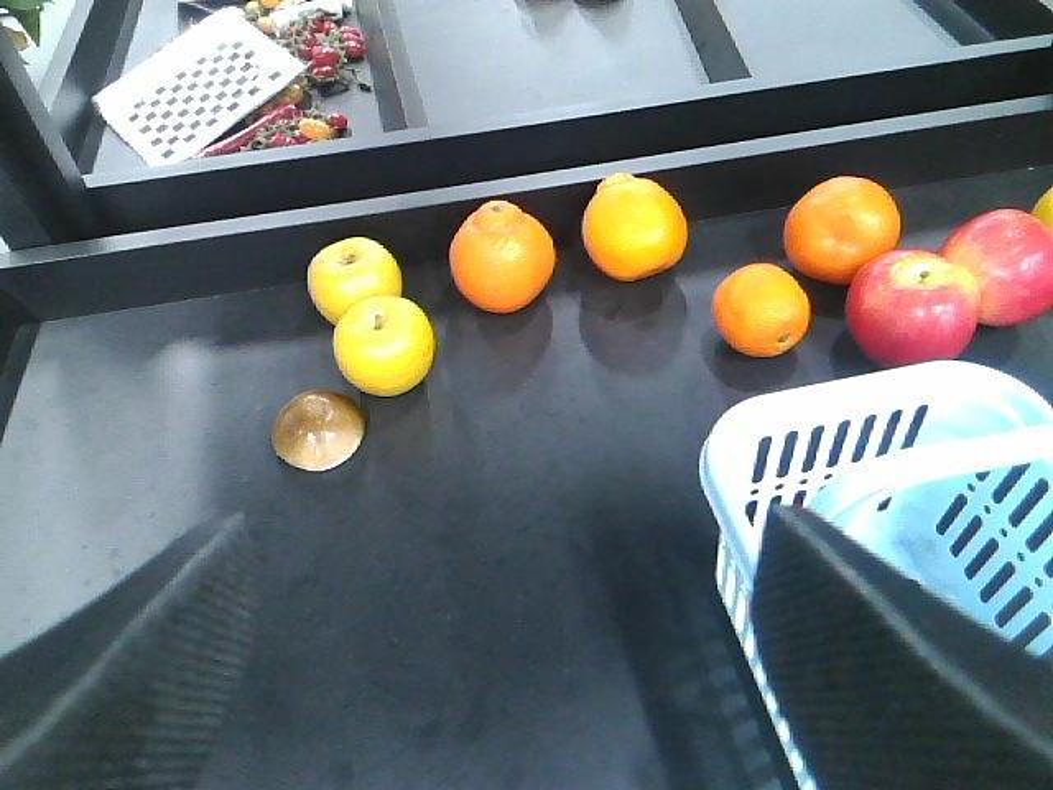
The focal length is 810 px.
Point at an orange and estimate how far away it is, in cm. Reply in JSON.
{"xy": [634, 223], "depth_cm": 68.8}
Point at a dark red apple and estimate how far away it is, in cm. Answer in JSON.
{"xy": [912, 308], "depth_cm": 60.6}
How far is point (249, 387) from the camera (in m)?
0.69
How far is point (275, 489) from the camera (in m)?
0.62
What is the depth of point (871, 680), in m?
0.08
